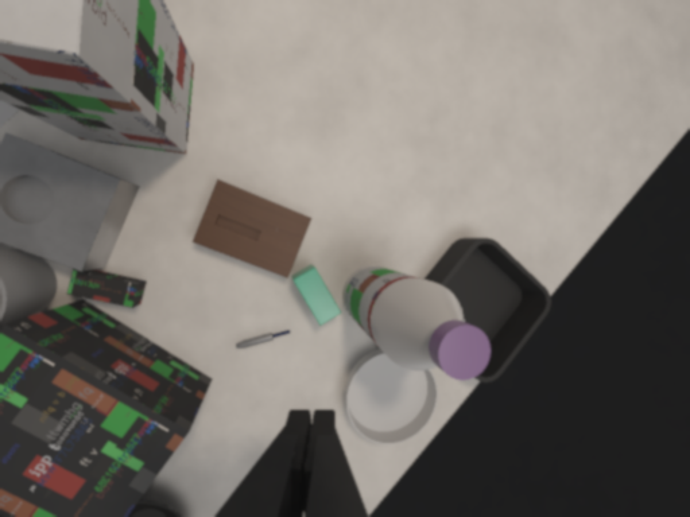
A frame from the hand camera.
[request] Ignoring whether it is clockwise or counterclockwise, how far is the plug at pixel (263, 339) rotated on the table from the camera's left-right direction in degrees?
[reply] 13 degrees
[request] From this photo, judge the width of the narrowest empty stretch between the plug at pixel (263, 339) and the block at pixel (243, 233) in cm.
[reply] 5.4 centimeters
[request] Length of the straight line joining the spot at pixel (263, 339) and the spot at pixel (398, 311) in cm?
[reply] 17.5 centimeters
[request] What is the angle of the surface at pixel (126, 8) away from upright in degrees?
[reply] 0 degrees
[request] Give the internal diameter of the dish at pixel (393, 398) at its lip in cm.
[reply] 9.3 centimeters
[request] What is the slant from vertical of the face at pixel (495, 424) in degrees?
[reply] 0 degrees
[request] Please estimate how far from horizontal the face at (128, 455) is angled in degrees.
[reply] 0 degrees
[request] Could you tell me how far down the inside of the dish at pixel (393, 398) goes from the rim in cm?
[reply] 1.8 centimeters
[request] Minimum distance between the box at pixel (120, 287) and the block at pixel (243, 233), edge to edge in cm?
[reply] 5.8 centimeters
